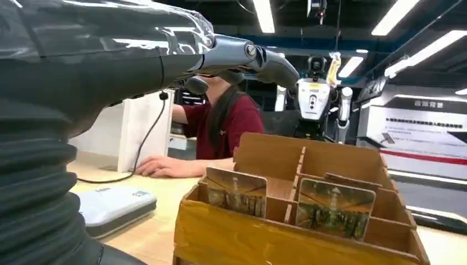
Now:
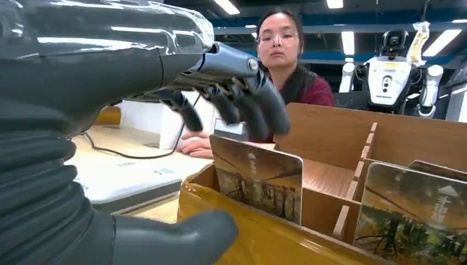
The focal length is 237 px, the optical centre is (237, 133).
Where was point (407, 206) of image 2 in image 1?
[320, 200]
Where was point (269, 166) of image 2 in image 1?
[246, 184]
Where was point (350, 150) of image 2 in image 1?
[289, 167]
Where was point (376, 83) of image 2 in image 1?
[304, 101]
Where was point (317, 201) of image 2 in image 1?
[274, 203]
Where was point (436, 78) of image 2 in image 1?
[348, 97]
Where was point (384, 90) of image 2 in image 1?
[311, 107]
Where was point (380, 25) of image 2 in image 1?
[304, 49]
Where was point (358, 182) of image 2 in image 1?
[296, 189]
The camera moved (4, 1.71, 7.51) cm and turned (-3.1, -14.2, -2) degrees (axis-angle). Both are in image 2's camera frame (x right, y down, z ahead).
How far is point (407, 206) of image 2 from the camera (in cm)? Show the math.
Same point in image 1: (320, 200)
Lens distortion: small
Corrected for the turn = (320, 200) rotated by (3.1, 14.2, 2) degrees = (389, 198)
Parallax in x = 389 - 407 = -18 px
Pixels from centre = 389 - 237 = 152 px
Depth = (focal length · move right - pixels from centre · move ahead) / parallax = (237 · 4 - 152 · 7.51) / (-18) = (948 - 1141.52) / (-18) = -193.52 / (-18) = 10.8 cm
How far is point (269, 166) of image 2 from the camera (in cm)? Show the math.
Same point in image 1: (246, 184)
Lens distortion: small
Corrected for the turn = (246, 184) rotated by (3.1, 14.2, 2) degrees = (305, 174)
Parallax in x = 305 - 269 = 36 px
Pixels from centre = 305 - 237 = 68 px
Depth = (focal length · move right - pixels from centre · move ahead) / parallax = (237 · 4 - 68 · 7.51) / 36 = (948 - 510.68) / 36 = 437.32 / 36 = 12.1 cm
